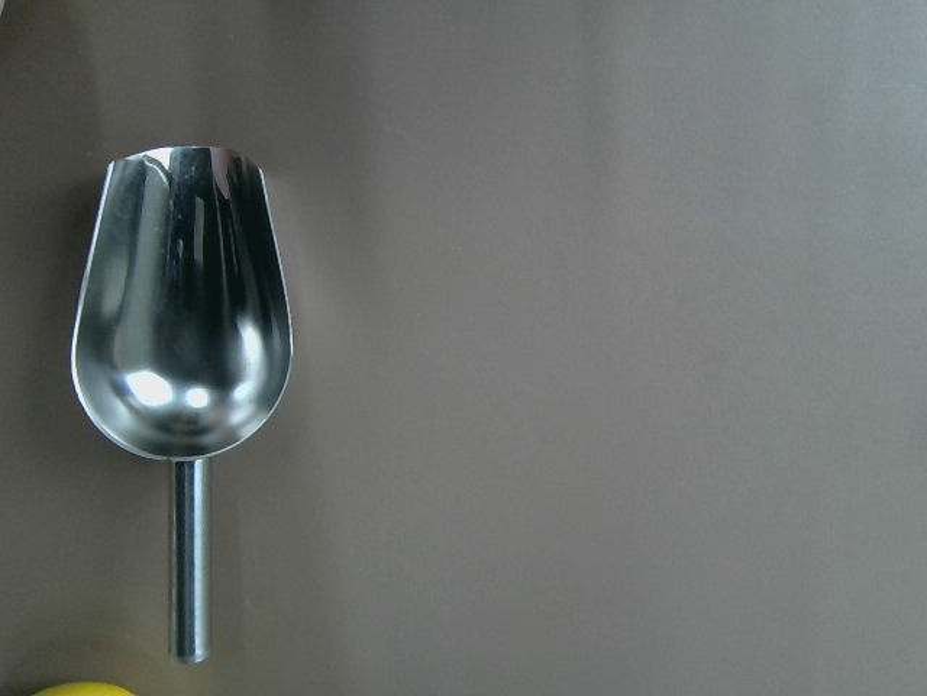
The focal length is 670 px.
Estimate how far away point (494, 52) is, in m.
0.339
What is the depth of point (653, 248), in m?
0.362
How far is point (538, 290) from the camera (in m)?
0.359
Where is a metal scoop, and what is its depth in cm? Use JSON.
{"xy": [180, 332], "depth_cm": 32.1}
